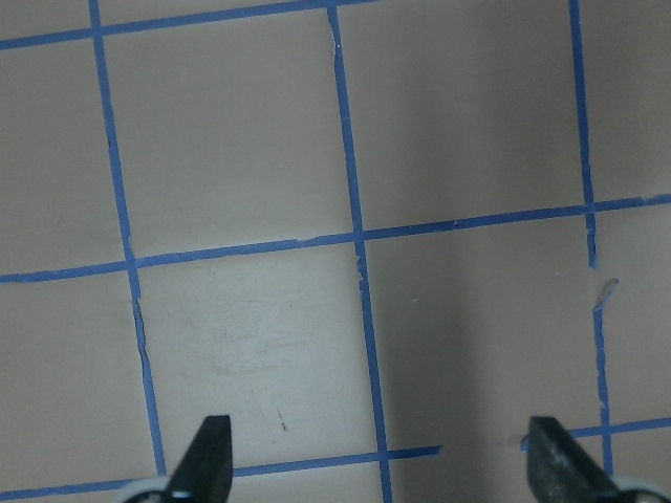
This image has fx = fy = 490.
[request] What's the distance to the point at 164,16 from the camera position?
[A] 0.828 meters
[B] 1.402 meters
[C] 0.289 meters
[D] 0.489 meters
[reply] D
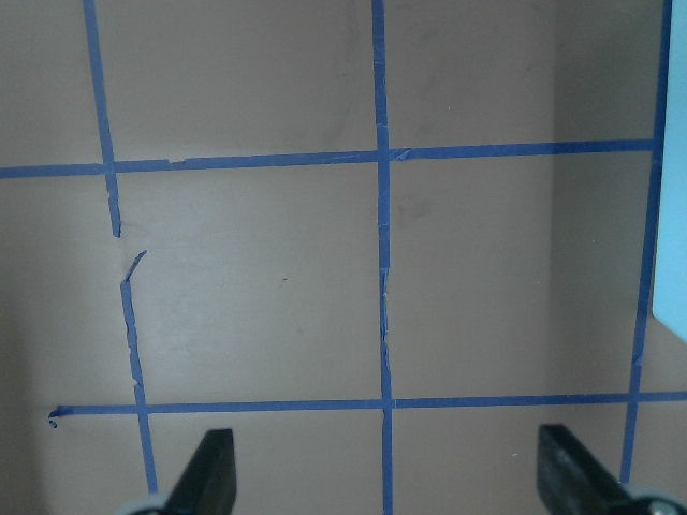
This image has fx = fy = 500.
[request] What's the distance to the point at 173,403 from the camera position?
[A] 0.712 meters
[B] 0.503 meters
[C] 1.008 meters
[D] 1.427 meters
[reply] B
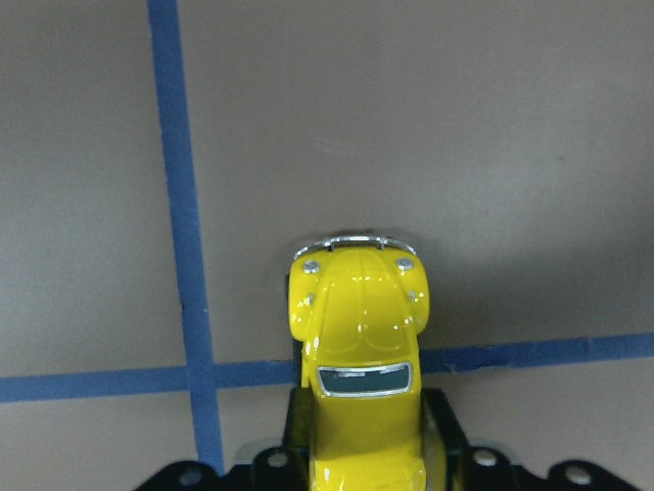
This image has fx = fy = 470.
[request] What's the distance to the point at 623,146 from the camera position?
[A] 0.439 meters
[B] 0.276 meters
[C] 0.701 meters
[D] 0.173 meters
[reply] D
